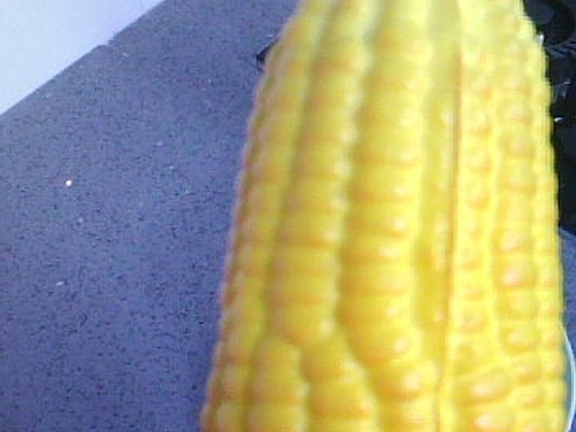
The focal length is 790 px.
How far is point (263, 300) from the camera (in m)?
0.09
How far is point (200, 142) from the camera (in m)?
0.59
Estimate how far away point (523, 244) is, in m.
0.09
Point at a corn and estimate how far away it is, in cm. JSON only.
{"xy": [386, 415], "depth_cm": 8.5}
